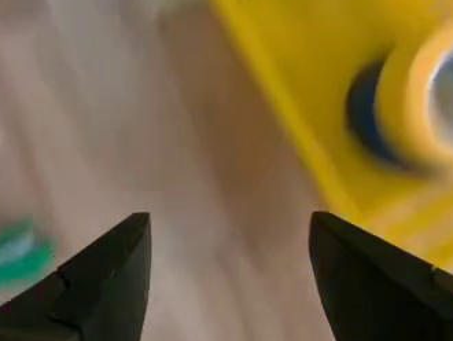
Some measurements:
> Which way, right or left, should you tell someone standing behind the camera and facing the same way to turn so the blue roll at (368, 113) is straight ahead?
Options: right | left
right
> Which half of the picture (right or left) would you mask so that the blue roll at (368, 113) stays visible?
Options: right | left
left
